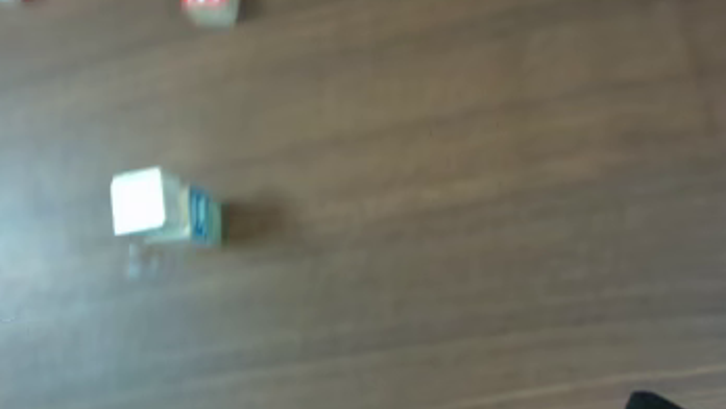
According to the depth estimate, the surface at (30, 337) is 44.7 cm from the camera.
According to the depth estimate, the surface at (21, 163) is 46.9 cm from the camera.
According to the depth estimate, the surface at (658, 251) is 41.5 cm from the camera.
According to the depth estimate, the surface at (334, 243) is 43.6 cm from the camera.
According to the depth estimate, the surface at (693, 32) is 43.4 cm from the camera.
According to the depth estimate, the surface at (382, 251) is 43.2 cm from the camera.
